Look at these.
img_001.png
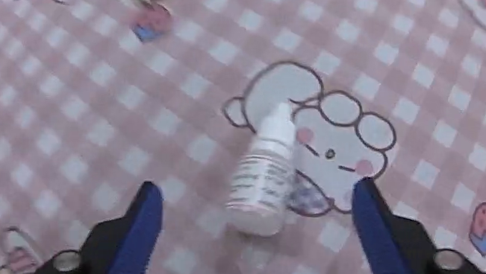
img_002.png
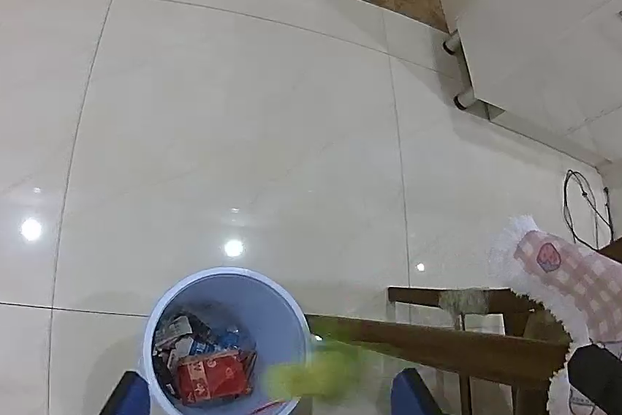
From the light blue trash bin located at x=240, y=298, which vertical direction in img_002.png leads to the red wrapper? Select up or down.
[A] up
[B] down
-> B
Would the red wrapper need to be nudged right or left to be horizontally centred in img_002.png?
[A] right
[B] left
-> A
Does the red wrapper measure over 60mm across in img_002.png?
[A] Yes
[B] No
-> A
